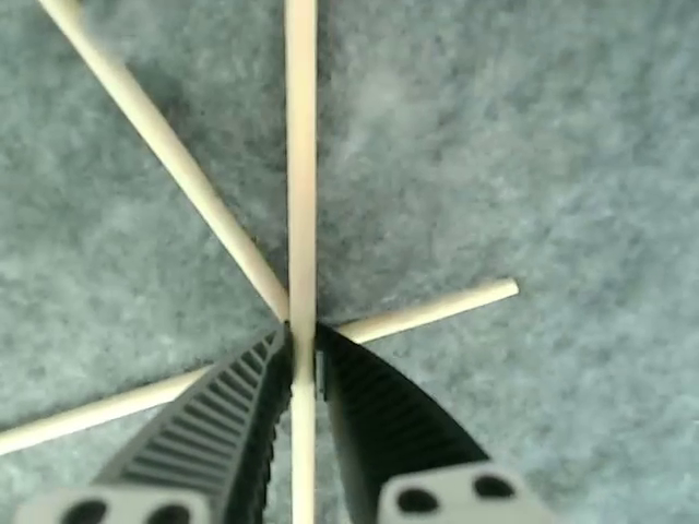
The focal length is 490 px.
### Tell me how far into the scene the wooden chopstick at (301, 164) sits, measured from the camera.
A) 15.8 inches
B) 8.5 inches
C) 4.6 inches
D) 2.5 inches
C

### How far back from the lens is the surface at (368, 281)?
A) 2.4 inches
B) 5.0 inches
B

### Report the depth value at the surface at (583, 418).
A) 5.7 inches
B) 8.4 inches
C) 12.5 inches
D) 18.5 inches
A

